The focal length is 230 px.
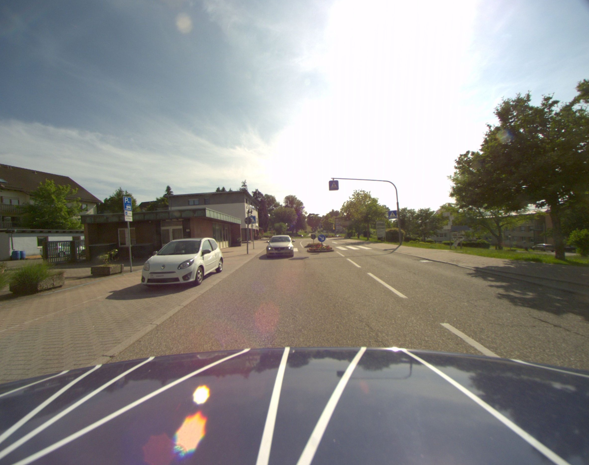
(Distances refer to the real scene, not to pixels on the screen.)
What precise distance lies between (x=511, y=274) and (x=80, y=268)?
69.2 ft

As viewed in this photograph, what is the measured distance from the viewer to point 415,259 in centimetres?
1236

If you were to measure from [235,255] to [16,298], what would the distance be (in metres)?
11.8

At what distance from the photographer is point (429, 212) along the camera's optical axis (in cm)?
4980

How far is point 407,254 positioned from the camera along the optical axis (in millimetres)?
14624

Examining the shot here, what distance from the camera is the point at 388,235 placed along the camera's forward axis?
3102cm

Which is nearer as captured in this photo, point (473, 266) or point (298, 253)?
point (473, 266)

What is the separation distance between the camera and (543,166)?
7.27 m

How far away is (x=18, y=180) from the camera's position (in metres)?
33.7

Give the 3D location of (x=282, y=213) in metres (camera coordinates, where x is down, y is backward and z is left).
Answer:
(-4.70, -54.98, 3.08)

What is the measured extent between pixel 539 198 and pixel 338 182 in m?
12.7

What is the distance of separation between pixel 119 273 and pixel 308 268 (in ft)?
27.2

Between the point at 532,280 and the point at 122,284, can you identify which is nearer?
the point at 532,280

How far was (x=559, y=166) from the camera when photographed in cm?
677

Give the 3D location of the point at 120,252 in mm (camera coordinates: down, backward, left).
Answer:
(1537, -17019, 13514)

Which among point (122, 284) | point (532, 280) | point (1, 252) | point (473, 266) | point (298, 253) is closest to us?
point (532, 280)

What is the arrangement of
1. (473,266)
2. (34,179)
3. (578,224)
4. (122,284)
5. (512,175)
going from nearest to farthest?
(122,284) → (512,175) → (473,266) → (578,224) → (34,179)

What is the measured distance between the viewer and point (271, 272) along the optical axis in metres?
9.51

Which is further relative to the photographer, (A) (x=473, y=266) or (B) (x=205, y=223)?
(B) (x=205, y=223)

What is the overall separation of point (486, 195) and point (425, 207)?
46.9 meters

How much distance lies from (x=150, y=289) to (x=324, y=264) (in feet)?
25.2

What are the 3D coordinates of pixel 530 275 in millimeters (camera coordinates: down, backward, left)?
(1368, -7459, -7545)

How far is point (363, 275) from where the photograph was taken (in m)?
8.40
